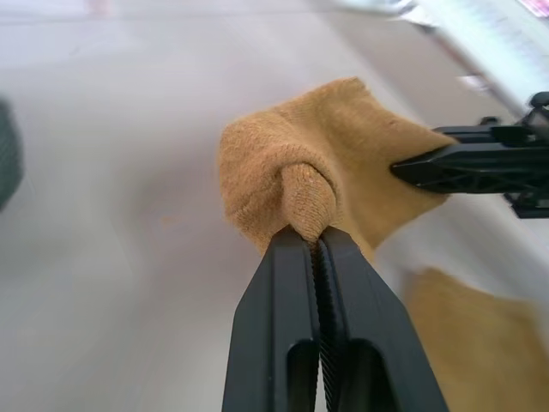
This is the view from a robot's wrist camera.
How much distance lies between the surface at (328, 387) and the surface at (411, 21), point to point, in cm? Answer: around 56 cm
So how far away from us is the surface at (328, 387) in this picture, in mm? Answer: around 68 mm
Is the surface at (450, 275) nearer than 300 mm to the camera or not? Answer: yep
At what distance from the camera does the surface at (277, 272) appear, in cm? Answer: around 7 cm
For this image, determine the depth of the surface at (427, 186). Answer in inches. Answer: around 7 in
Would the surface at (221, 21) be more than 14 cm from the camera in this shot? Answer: yep
